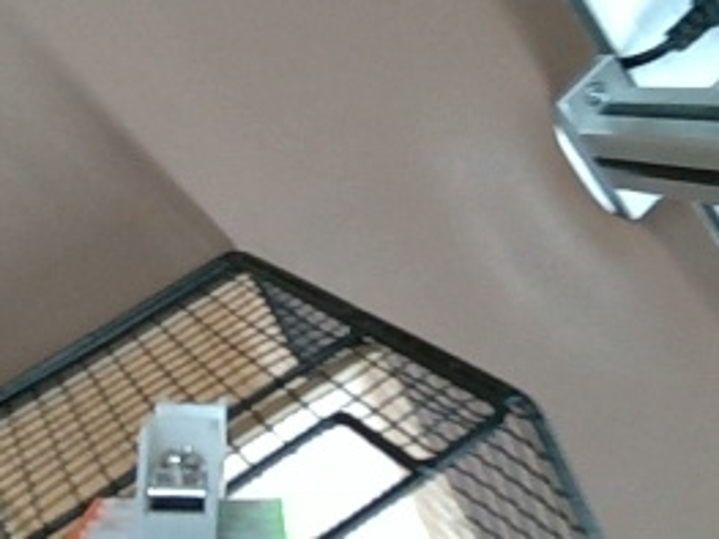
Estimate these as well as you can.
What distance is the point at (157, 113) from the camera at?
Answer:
roughly 0.475 m
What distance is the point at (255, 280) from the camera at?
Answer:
roughly 0.467 m
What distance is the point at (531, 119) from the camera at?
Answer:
roughly 0.551 m
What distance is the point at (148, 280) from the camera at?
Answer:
roughly 0.485 m
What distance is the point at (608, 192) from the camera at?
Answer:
roughly 0.569 m
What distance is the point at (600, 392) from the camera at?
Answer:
roughly 0.597 m
